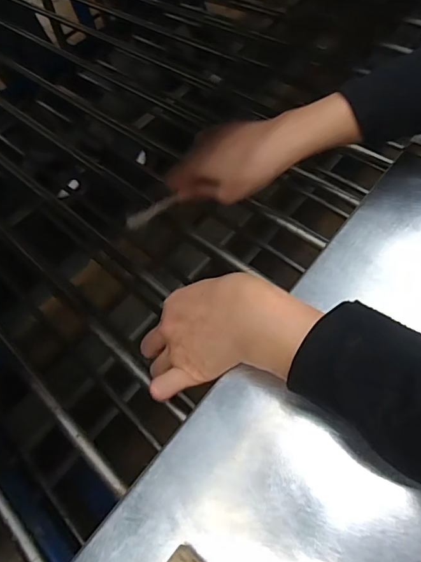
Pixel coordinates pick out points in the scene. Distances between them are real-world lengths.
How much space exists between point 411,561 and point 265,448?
9.3cm

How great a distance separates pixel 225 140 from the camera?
0.333 meters

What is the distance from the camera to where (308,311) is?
0.264 meters

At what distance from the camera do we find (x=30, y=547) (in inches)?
12.89

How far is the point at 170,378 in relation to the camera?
1.012 ft

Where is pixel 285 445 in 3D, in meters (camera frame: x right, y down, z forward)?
(0.049, 0.097, 0.293)

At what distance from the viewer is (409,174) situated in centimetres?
36.3

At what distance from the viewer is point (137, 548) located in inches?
10.90

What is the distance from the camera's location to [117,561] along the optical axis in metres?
0.276

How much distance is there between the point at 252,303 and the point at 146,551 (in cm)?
15.3

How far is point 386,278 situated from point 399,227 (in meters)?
0.047

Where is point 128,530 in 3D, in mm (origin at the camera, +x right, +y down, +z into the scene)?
(-47, 140, 283)

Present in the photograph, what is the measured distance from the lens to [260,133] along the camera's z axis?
0.324 meters

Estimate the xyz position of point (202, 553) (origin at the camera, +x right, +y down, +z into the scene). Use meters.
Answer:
(-0.003, 0.146, 0.271)

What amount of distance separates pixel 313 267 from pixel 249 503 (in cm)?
16.6

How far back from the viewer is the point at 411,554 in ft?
0.840
